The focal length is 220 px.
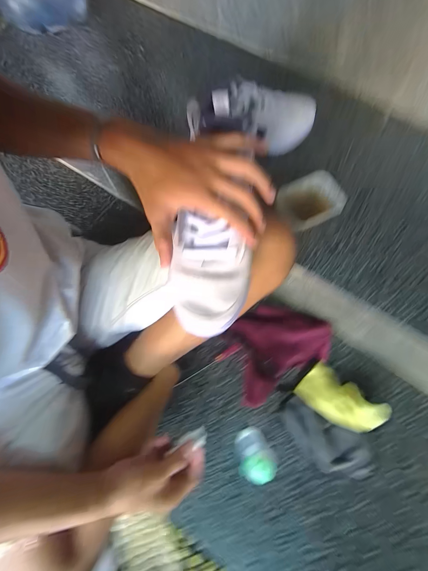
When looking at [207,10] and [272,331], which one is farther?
[207,10]

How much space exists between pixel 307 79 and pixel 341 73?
0.087m

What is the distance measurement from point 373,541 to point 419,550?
0.090 m

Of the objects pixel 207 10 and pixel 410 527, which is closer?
pixel 410 527

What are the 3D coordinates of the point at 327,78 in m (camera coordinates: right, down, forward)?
(0.288, -0.528, 0.568)

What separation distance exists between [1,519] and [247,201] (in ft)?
1.609

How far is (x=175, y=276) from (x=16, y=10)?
936mm

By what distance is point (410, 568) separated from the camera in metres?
0.411

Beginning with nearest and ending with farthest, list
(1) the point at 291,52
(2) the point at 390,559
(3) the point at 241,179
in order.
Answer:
(3) the point at 241,179 < (2) the point at 390,559 < (1) the point at 291,52

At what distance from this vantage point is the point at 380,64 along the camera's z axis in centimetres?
49.3

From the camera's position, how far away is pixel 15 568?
0.332 meters

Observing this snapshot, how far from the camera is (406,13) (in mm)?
410

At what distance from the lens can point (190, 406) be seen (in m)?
0.483

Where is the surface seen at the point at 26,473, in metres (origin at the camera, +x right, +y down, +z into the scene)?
(-0.267, 0.266, 0.316)

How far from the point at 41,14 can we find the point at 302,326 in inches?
41.60

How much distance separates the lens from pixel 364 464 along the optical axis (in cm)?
44.7

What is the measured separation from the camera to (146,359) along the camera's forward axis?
1.342 feet

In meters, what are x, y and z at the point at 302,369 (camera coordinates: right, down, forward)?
(0.198, 0.187, 0.498)

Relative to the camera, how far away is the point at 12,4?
0.587 metres

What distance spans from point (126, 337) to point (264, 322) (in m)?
0.307

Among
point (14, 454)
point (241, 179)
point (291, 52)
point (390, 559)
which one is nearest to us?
point (241, 179)

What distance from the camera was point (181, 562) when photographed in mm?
467
